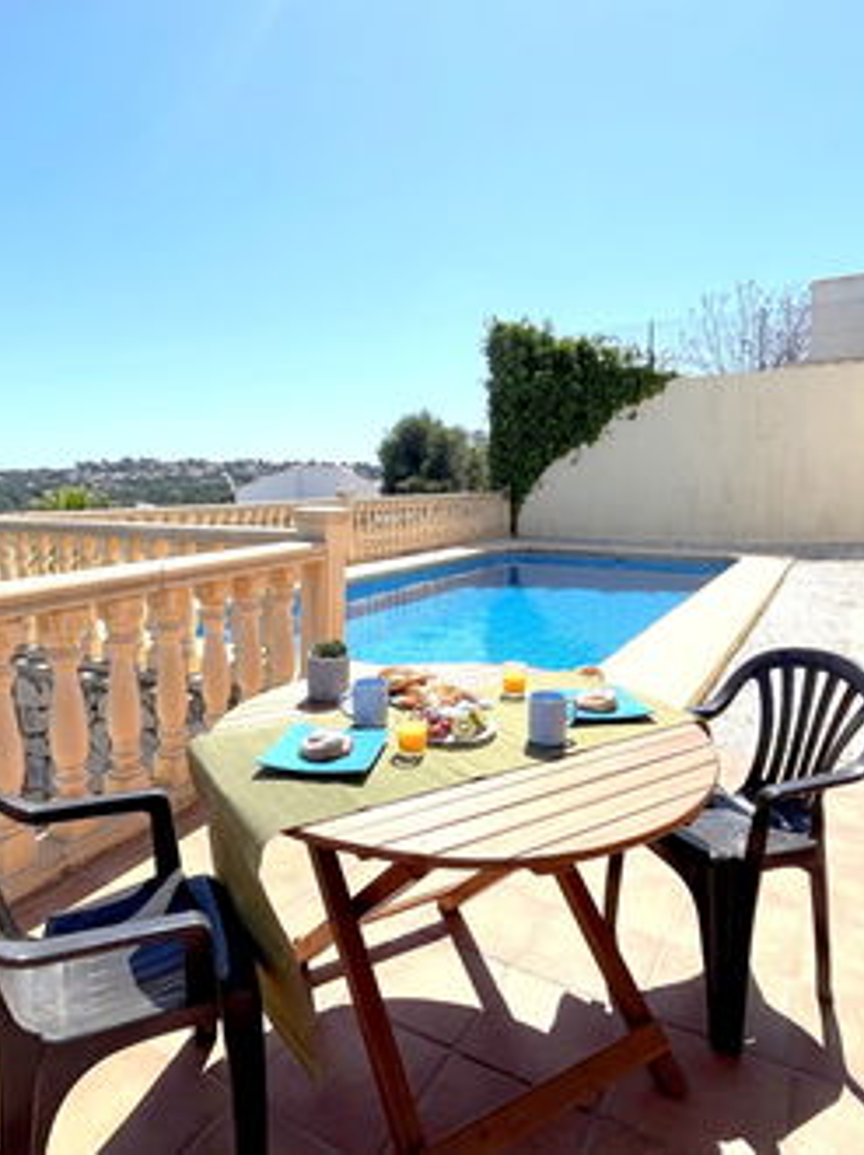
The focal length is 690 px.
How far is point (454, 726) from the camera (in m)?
1.644
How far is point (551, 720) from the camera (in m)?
1.585
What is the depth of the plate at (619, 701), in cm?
176.4
